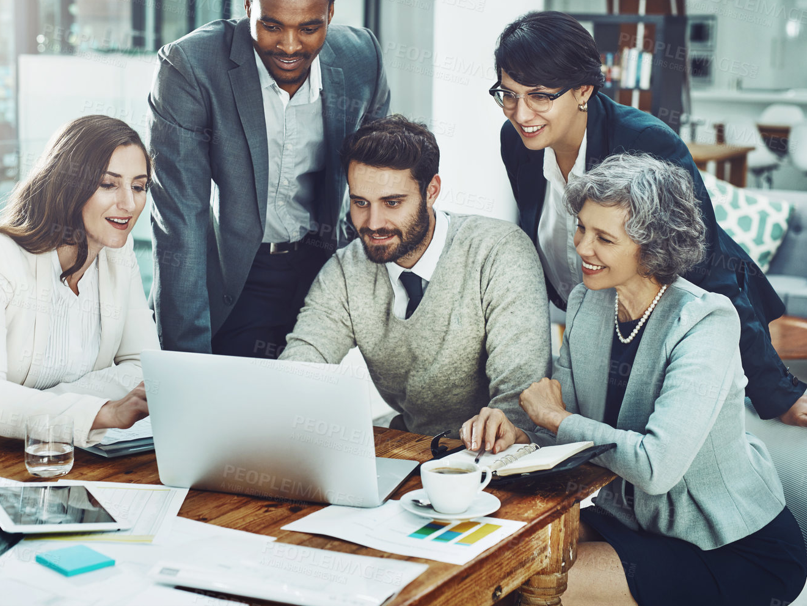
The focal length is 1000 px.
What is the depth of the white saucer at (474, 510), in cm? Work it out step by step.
Opposite edges: (400, 504), (500, 507)
True size ~ 14.0 cm
Size in pixels = sqrt((500 - 400)**2 + (507 - 504)**2) = 100 px
Depth = focal length * true size / size in pixels = 1000 * 14.0 / 100 = 140.0 cm
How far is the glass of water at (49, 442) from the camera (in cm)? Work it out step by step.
Opposite edges: (48, 414), (48, 477)
True size ~ 9.7 cm
Size in pixels = 477 - 414 = 63 px
Depth = focal length * true size / size in pixels = 1000 * 9.7 / 63 = 154.0 cm
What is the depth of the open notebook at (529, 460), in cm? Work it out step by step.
Opposite edges: (442, 460), (594, 443)
True size ~ 23.5 cm
Size in pixels = sqrt((594 - 442)**2 + (460 - 443)**2) = 153 px
Depth = focal length * true size / size in pixels = 1000 * 23.5 / 153 = 153.6 cm
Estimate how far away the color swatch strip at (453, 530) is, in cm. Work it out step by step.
Opposite edges: (432, 540), (480, 523)
True size ~ 6.9 cm
Size in pixels = sqrt((480 - 432)**2 + (540 - 523)**2) = 51 px
Depth = focal length * true size / size in pixels = 1000 * 6.9 / 51 = 135.3 cm
